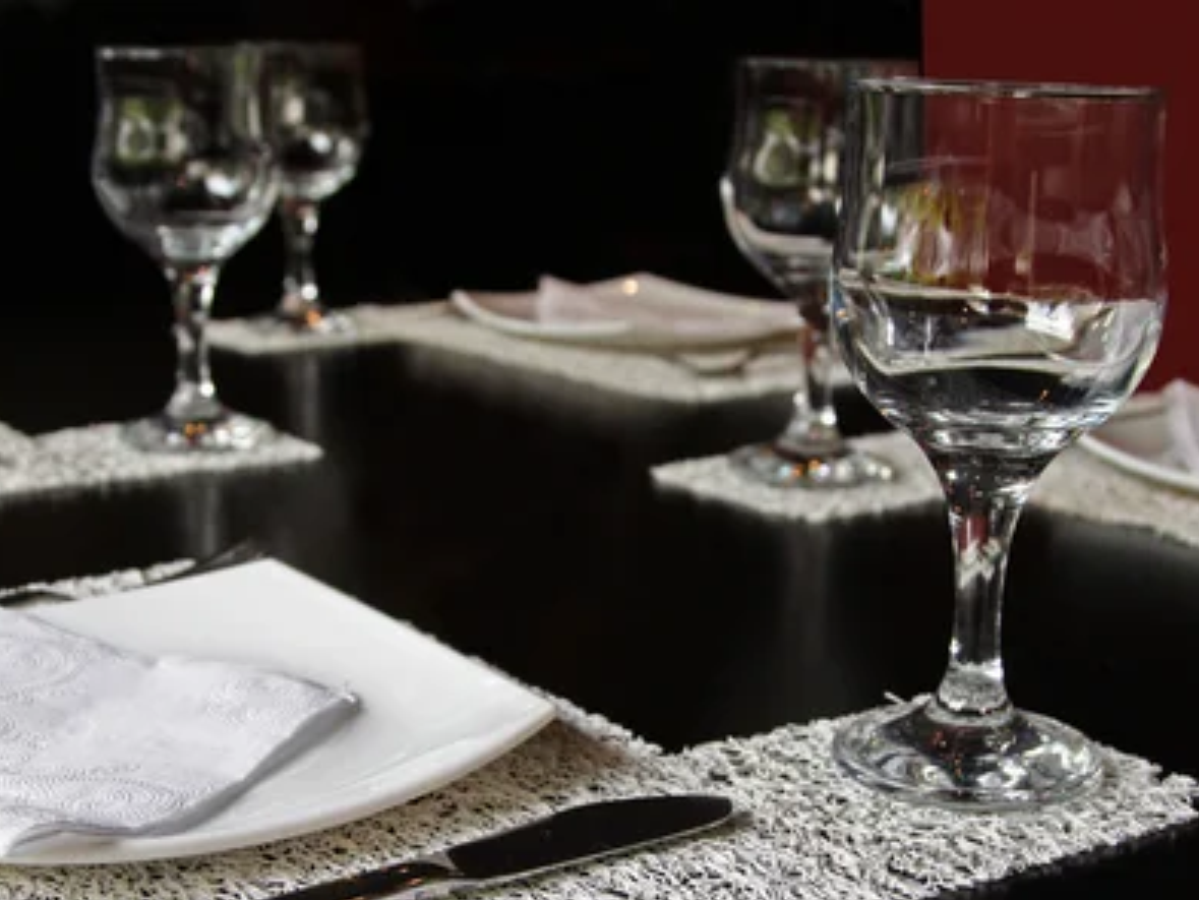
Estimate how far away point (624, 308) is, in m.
1.516
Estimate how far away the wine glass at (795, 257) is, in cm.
110.9
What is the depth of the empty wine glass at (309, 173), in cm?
165.3
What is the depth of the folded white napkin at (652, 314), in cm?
156.9
